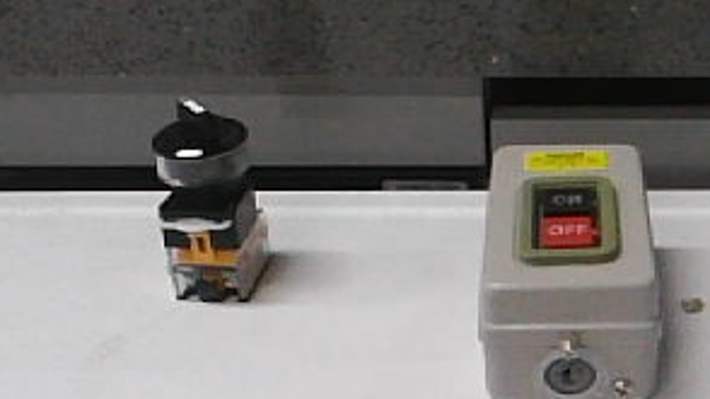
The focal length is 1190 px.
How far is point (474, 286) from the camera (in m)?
0.463
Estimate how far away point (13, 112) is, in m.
0.532
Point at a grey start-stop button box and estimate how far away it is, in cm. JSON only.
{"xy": [568, 274], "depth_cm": 37.7}
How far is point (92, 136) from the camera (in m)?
0.536
